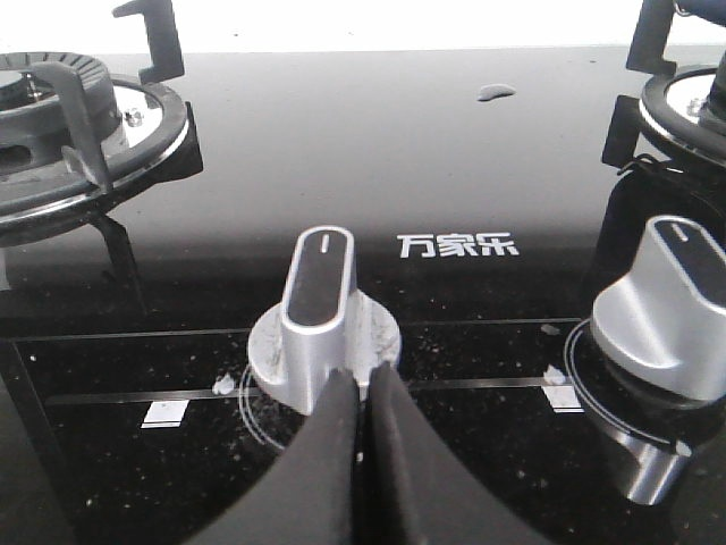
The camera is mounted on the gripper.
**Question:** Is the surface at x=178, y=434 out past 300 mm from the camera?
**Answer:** Nope.

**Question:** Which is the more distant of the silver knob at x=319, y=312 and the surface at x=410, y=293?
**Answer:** The surface at x=410, y=293.

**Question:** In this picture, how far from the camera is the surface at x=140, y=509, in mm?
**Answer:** 136 mm.

